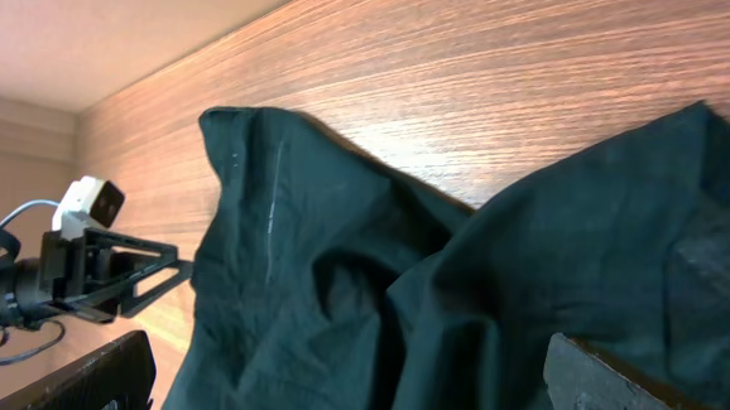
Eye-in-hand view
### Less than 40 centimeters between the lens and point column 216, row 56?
No

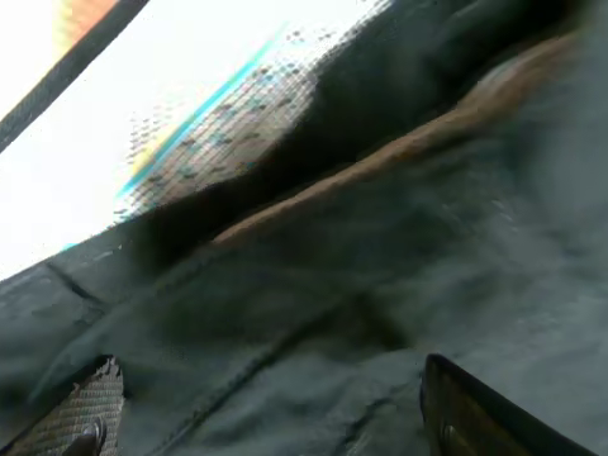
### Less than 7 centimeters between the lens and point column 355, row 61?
No

